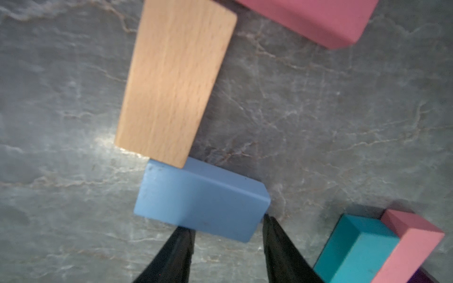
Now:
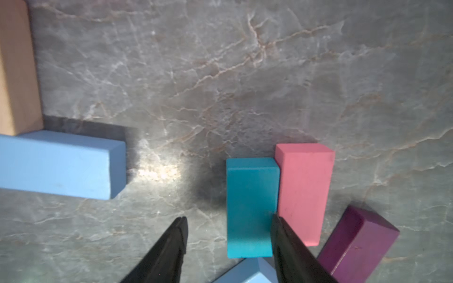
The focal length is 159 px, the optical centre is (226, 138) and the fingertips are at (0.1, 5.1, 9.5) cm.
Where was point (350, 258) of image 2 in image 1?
out of view
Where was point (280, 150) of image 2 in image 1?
[400, 220]
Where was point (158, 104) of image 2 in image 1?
[309, 156]
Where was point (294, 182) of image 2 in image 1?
[404, 251]
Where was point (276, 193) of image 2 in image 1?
[386, 258]
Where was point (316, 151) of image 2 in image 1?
[432, 230]
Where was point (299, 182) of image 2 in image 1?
[408, 252]
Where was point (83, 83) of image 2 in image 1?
[249, 121]
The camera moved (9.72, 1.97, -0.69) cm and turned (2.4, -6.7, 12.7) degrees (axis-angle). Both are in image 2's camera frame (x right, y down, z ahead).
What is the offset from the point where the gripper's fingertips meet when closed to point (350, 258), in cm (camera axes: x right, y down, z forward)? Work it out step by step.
Same point in image 1: out of view, so can't triangulate
Depth ~ 10.6 cm
Right of the camera ~ 8.3 cm
Down from the camera ~ 7.5 cm
Offset = (right, down, depth) - fingertips = (8.3, 7.5, 10.6) - (0.1, 5.1, 9.5) = (8.2, 2.4, 1.1) cm
Between the fingers? no
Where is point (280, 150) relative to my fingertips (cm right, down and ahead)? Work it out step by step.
Same point in image 1: (400, 220)
Lens distortion: small
With the camera's turn undone = (400, 220) rotated by (-2.4, 6.7, -12.7) degrees = (470, 192)
Parallax in x = 470 - 280 = 190 px
Pixels from centre = 470 - 226 = 244 px
Depth = (focal length * move right - pixels from centre * move ahead) / parallax = (159 * 9.72 - 244 * (-0.69)) / 190 = (1545.48 - (-168.36)) / 190 = 1713.84 / 190 = 9.0 cm
Right of the camera = (x - centre x) * depth / focal length = (280 - 226) * 9.0 / 159 = 3.1 cm
Down from the camera = (y - centre y) * depth / focal length = (150 - 138) * 9.0 / 159 = 0.7 cm
Offset = (right, down, depth) - fingertips = (3.1, 0.7, 9.0) - (0.1, 5.1, 9.5) = (3.0, -4.4, -0.5) cm
Between the fingers? no
